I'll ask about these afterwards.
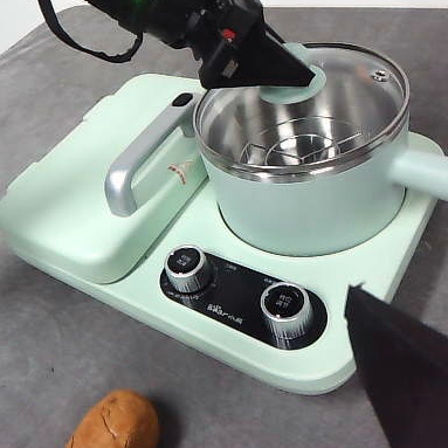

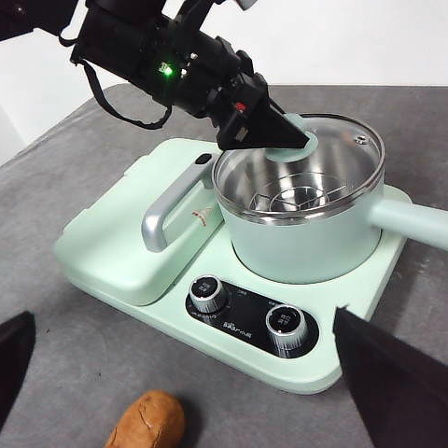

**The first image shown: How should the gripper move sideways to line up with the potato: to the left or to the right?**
Left.

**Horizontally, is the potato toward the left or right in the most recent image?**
Left.

